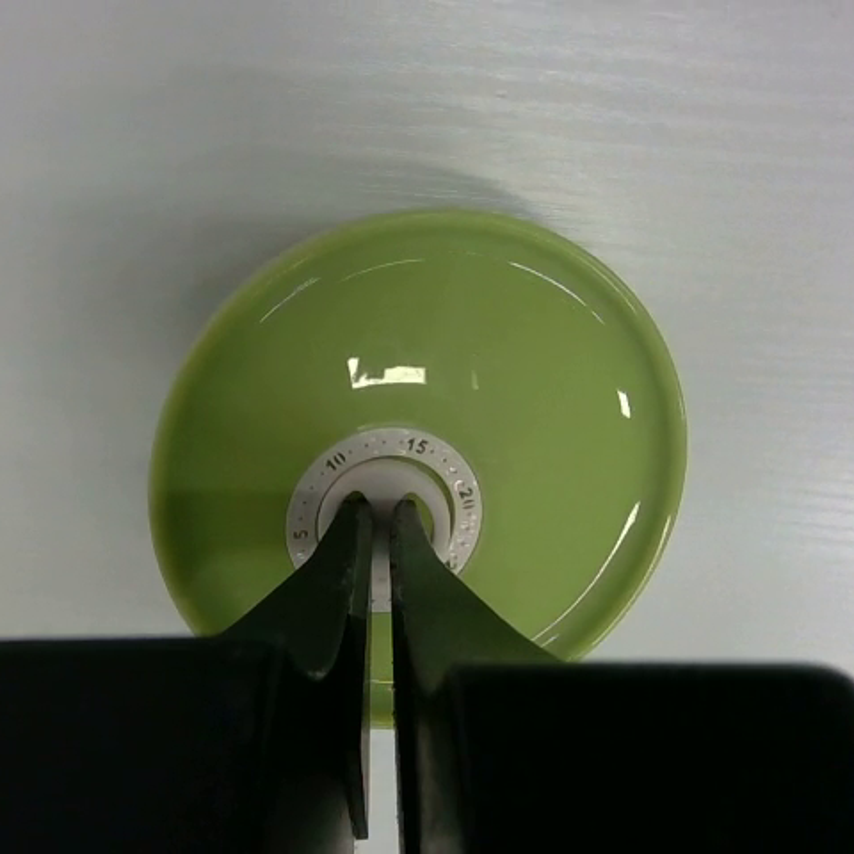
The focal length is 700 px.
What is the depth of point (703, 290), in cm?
16.3
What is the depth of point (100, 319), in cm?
16.6
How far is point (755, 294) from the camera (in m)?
0.164
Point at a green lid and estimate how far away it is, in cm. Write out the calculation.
Position in the image: (465, 328)
Edge pixels: (164, 409), (684, 446)
Size in pixels = √((684 - 164)² + (446 - 409)²) = 521 px
Actual size ≈ 11.1 cm
Depth = focal length × actual size / size in pixels = 700 × 11.1 / 521 = 14.9 cm
